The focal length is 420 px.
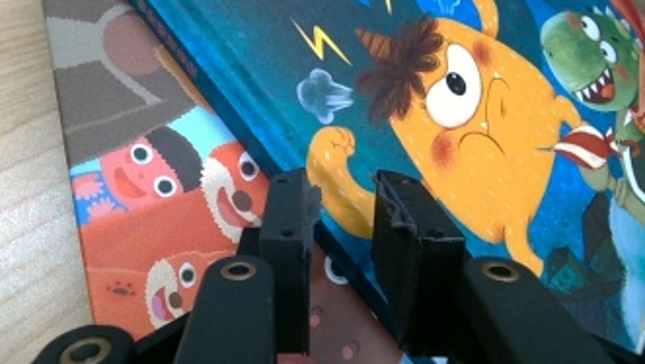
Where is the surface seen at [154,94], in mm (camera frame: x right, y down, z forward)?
(-43, -22, 106)

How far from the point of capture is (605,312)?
0.131 meters

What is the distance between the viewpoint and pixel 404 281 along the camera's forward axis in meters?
0.078

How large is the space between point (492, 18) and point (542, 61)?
0.088ft

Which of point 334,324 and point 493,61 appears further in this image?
point 493,61

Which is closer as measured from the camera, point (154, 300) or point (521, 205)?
point (154, 300)

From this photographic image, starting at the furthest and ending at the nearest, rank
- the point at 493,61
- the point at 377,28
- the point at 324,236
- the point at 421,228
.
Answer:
the point at 493,61 > the point at 377,28 > the point at 324,236 > the point at 421,228

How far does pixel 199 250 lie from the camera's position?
0.323 ft

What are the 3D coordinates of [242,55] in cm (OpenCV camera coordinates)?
(-1.9, -2.9, 9.9)

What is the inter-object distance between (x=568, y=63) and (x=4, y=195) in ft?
0.663

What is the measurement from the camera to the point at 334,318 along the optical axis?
107 mm

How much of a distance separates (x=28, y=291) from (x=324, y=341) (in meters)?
0.074

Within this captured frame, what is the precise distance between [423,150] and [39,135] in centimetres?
10.4

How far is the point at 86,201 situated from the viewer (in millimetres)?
91

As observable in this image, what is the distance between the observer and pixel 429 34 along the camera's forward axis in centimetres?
13.9

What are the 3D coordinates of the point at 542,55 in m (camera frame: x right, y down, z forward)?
(0.086, -0.049, 0.172)

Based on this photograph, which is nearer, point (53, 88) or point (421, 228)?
point (421, 228)

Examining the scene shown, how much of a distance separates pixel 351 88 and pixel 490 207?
52mm

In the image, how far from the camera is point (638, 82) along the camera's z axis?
19.9 cm

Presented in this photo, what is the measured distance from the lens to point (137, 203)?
0.096 m

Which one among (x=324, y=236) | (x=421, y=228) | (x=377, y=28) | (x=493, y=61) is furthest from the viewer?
(x=493, y=61)

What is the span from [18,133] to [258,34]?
2.73 inches

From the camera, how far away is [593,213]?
0.150 m
